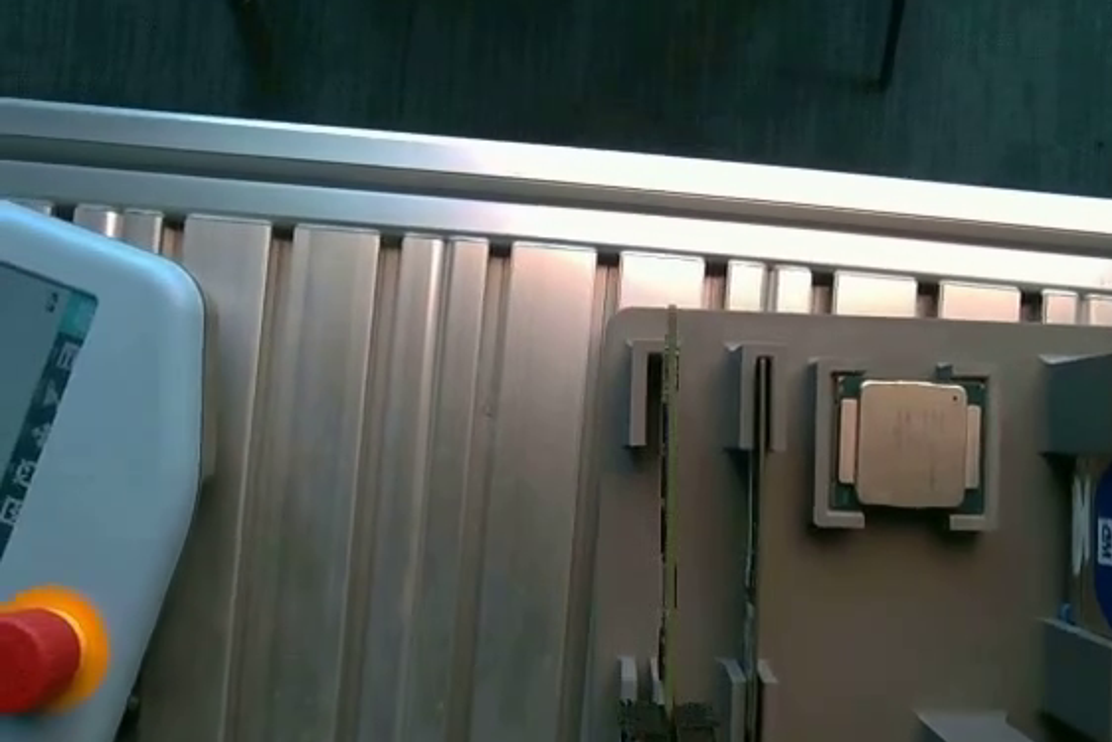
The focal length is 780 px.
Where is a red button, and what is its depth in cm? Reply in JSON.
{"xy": [42, 649], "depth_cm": 21.8}
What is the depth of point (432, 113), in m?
1.129
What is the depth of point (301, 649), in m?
0.278
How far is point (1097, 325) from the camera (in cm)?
28.8
